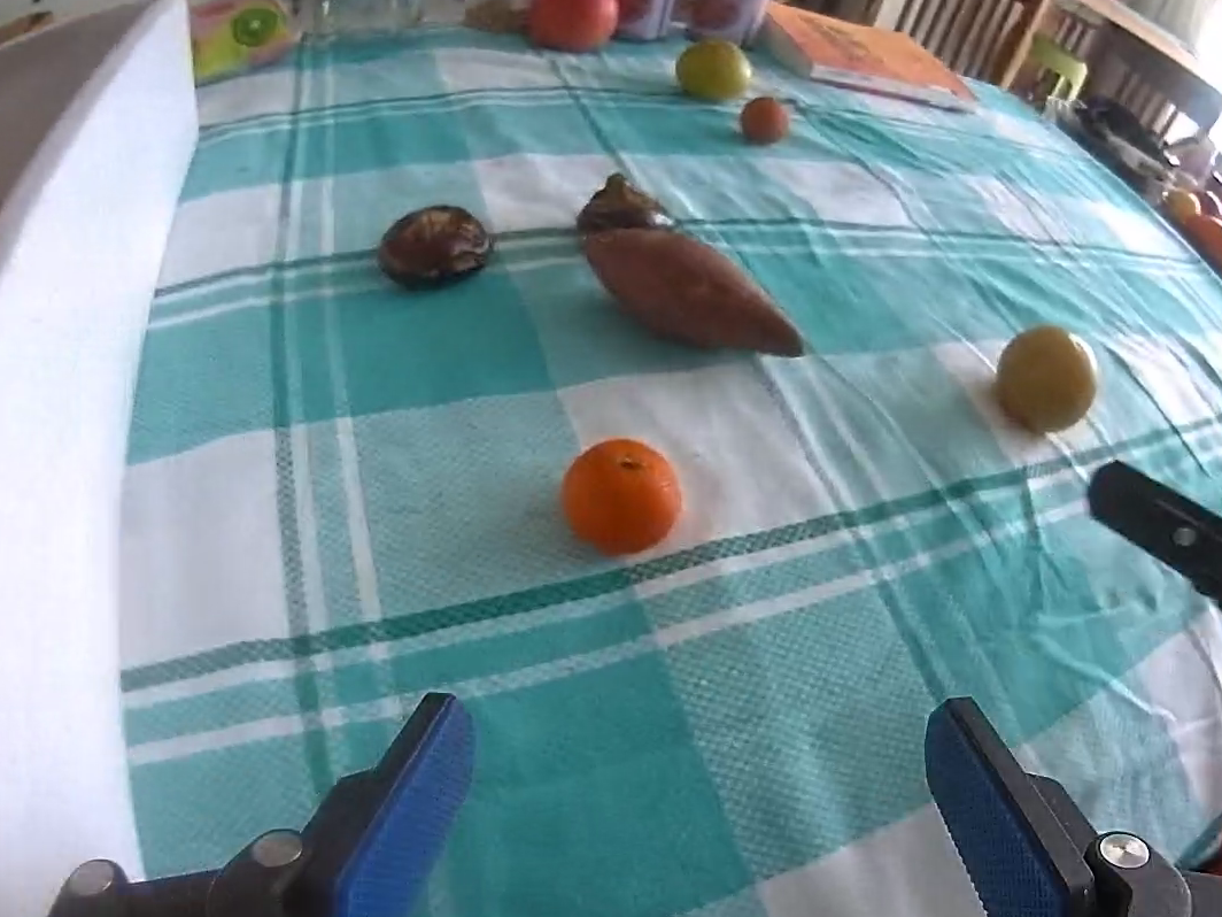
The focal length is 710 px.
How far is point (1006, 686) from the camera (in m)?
0.22
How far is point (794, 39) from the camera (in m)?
0.52
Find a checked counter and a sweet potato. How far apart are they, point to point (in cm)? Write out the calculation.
Checked counter: pixel (499, 400), depth ≈ 23.8 cm
Sweet potato: pixel (688, 291), depth ≈ 25.5 cm
Offset across the image ≈ 7.9 cm
Depth offset = 25.5 - 23.8 = 1.7 cm
Distance = √(offset across the image² + depth offset²) = √(7.9² + 1.7²) = 8.1 cm
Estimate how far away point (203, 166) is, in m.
0.28
